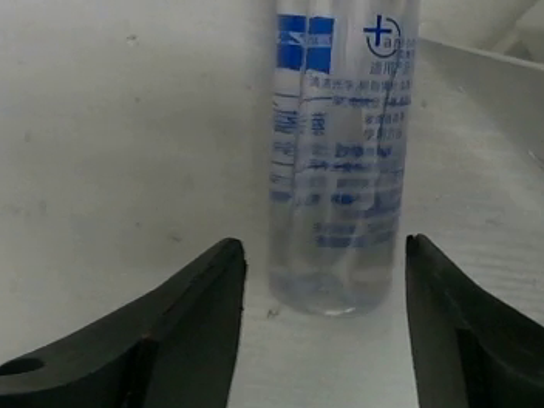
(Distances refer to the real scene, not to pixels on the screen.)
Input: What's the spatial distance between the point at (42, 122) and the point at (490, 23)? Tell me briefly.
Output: Just about 4.6 inches.
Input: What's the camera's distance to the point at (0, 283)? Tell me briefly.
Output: The point at (0, 283) sits about 6.9 inches away.
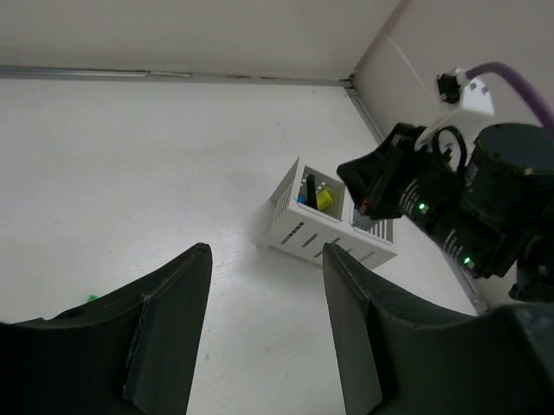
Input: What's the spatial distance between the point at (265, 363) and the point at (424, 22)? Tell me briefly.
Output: Just about 31.0 inches.
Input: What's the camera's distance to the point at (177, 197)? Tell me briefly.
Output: The point at (177, 197) sits about 21.8 inches away.
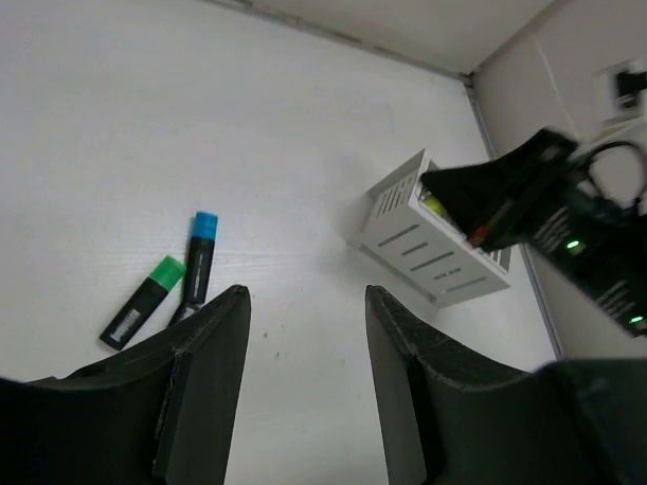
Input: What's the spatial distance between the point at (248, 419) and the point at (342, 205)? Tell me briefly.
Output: Just about 12.4 inches.
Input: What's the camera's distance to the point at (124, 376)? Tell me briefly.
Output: The point at (124, 376) sits about 2.7 inches away.
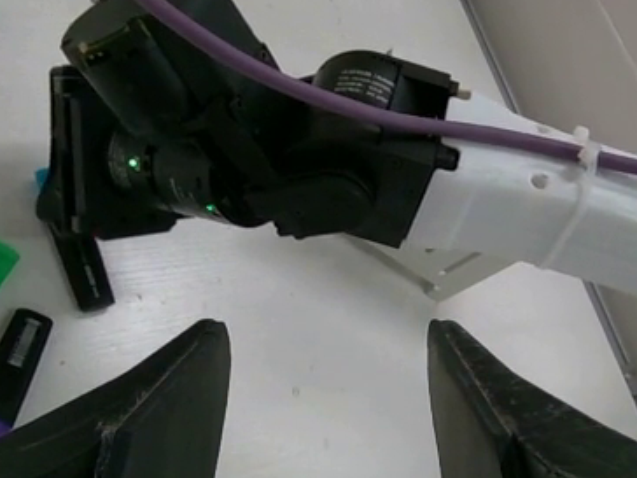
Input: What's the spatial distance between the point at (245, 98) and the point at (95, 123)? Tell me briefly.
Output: Just about 4.8 inches.
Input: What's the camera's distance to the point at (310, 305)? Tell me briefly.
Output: The point at (310, 305) sits about 22.7 inches away.
